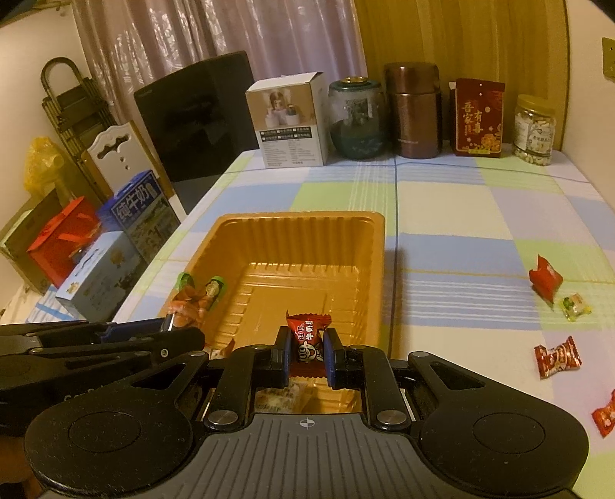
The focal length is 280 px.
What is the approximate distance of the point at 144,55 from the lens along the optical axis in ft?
3.937

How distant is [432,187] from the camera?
446 mm

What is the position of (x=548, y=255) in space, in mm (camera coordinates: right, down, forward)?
(330, -14, 287)

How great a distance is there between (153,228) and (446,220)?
861 millimetres

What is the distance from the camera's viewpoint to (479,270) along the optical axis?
0.995ft

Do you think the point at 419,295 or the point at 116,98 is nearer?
the point at 419,295

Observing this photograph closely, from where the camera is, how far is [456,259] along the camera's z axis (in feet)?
1.064

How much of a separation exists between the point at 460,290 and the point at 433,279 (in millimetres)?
36

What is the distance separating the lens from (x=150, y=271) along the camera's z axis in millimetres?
431

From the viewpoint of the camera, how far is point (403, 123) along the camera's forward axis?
1.630 feet

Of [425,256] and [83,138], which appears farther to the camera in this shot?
[83,138]

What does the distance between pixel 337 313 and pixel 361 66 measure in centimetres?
134.0

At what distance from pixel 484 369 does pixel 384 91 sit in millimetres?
540

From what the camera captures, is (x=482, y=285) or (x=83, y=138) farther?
(x=83, y=138)

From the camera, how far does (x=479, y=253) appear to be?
0.322 meters

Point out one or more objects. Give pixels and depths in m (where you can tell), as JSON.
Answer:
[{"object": "glass jar", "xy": [356, 119]}, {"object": "brown canister", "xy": [413, 111], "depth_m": 0.468}, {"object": "red packet", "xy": [479, 119], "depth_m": 0.435}, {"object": "red wrapped candy", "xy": [308, 334], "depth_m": 0.136}, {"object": "white box", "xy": [288, 123], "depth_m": 0.515}, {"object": "orange plastic tray", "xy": [358, 246], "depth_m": 0.337}]

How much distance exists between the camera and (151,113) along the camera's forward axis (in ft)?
2.450

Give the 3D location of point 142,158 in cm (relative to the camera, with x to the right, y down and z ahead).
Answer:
(-85.2, -56.2, 124.9)
